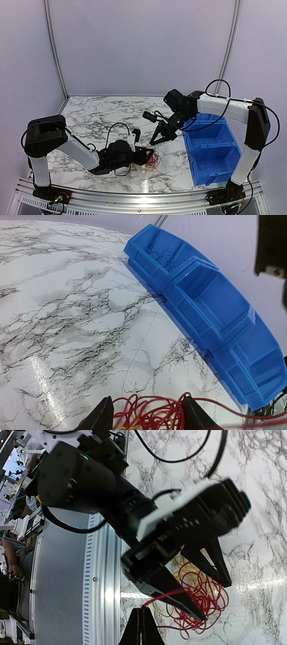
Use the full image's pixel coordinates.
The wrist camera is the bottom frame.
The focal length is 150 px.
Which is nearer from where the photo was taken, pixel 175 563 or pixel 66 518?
pixel 175 563

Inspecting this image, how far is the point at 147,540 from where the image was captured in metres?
0.14

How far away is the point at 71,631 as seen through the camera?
13.60 inches

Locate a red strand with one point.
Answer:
[163, 595]

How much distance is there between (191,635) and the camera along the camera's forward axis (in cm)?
19.8

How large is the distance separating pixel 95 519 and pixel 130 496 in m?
0.27

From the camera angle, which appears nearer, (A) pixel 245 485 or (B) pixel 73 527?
(A) pixel 245 485

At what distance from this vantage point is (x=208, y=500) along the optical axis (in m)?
0.07

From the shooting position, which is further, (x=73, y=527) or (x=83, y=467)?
(x=73, y=527)

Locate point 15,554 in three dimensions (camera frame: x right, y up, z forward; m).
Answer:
(-0.717, -0.105, 0.687)

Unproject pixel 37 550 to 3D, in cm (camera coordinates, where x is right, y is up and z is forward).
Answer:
(-47.6, -6.6, 61.2)

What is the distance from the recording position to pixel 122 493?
165 mm

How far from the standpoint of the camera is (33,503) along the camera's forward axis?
116.1cm

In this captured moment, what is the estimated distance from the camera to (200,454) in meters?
0.29

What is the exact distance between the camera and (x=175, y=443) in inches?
13.33

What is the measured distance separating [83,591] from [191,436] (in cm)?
48.1

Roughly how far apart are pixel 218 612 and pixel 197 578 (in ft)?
0.21

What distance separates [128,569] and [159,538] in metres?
0.04
